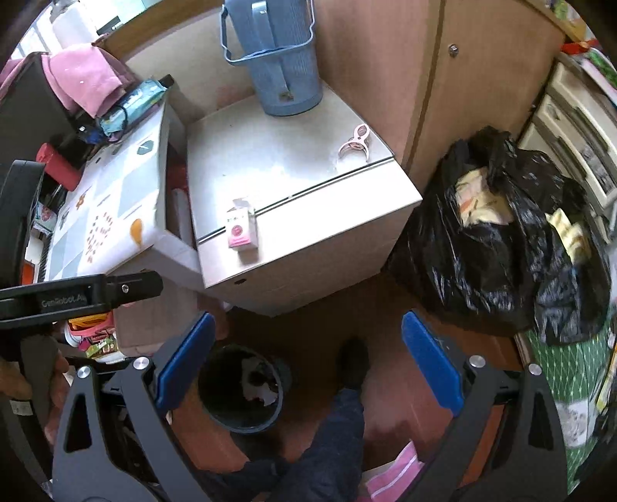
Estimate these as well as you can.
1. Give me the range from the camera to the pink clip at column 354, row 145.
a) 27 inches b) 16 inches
b
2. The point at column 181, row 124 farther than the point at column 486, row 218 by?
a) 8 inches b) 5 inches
a
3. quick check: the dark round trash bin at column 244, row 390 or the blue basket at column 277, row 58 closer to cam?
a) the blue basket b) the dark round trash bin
a
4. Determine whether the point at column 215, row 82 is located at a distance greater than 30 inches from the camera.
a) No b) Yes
a
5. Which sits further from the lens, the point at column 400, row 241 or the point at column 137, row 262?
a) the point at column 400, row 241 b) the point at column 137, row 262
a
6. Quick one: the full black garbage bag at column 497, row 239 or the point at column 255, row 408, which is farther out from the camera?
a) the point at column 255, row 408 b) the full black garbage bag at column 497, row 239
a
